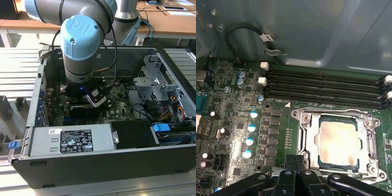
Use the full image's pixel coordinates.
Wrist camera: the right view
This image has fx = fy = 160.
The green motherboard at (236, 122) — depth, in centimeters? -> 17.4 cm
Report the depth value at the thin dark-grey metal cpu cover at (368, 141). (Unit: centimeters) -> 17.5 cm
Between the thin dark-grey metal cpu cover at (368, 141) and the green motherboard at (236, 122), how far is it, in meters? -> 0.144 m
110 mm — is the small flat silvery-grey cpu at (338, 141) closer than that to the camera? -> nope
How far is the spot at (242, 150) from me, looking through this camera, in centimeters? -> 16.5 cm
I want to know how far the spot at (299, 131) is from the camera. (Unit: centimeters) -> 17.4 cm
